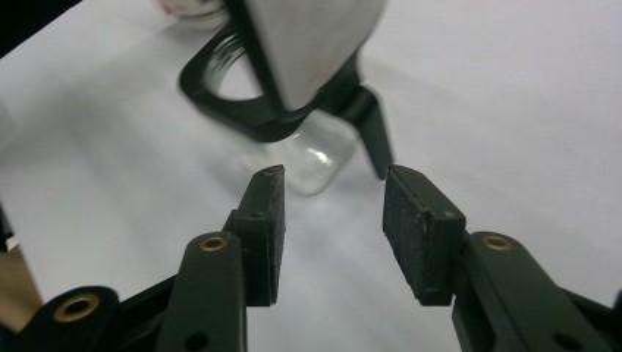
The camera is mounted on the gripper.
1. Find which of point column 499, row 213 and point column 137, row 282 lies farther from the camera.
Point column 137, row 282.
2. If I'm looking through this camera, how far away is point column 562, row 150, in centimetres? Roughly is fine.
About 18cm.
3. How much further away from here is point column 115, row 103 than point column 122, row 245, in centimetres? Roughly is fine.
About 8cm.
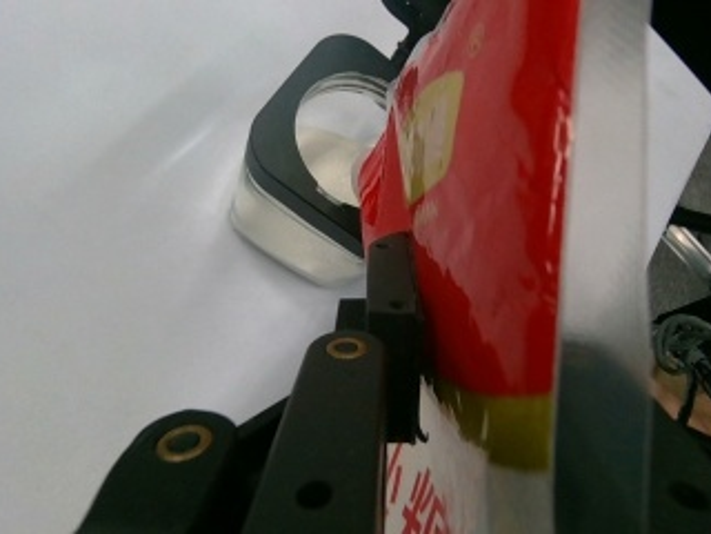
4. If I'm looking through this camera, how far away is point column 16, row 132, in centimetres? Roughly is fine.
About 22cm.
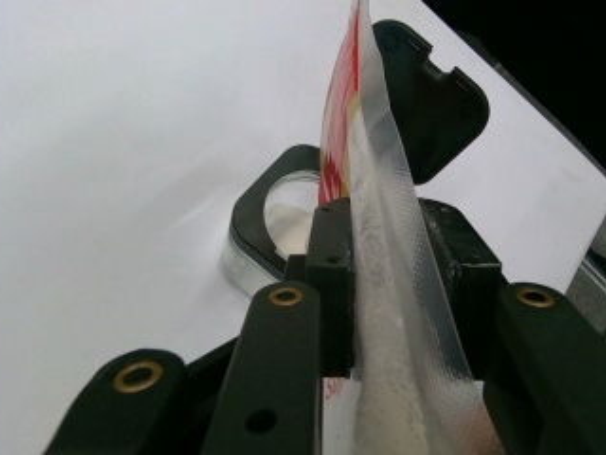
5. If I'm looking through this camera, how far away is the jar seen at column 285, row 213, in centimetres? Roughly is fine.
About 31cm.
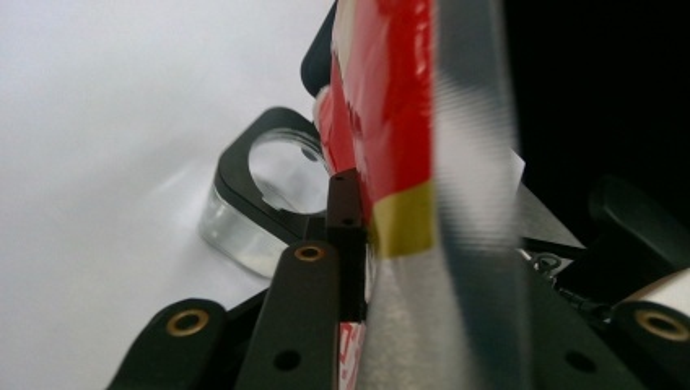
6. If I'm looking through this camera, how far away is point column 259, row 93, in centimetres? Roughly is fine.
About 32cm.
